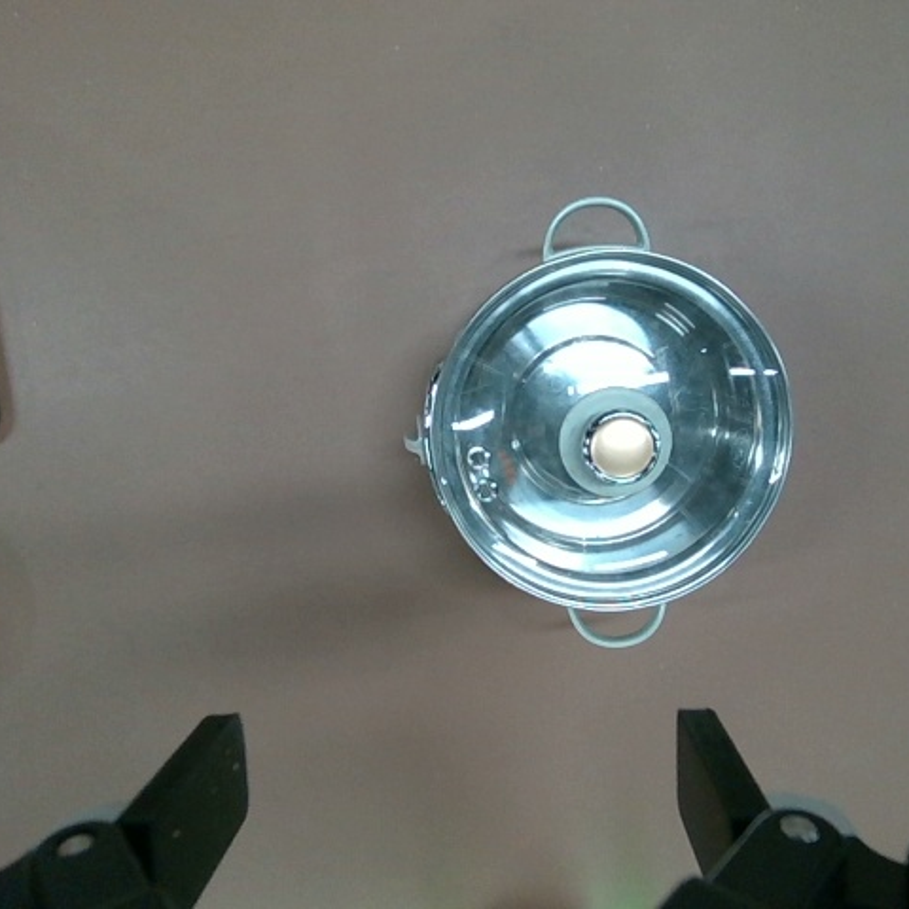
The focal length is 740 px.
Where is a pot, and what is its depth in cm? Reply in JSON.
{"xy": [608, 447], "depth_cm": 43.9}
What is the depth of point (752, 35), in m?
0.573
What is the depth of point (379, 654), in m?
0.647
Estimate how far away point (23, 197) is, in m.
0.592
